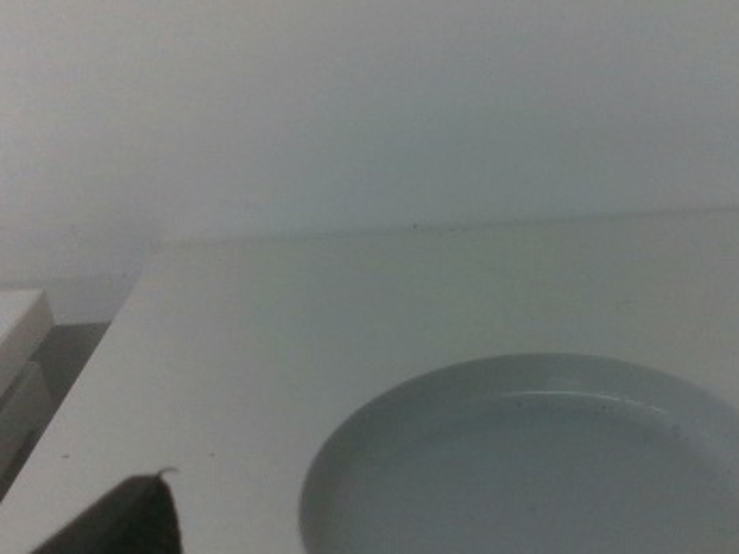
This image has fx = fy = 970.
Prompt: camera to the grey bowl near (532, 514) distance pls
Tell me briefly.
Response: 367 millimetres or so.

Prompt: Distance from camera: which is greater, the spot at (660, 7) or the spot at (112, 227)? Tell me briefly.
Response: The spot at (112, 227) sits farther back.

Prompt: the depth at the spot at (480, 262)? Tell me briefly.
Response: It's 579 millimetres away.

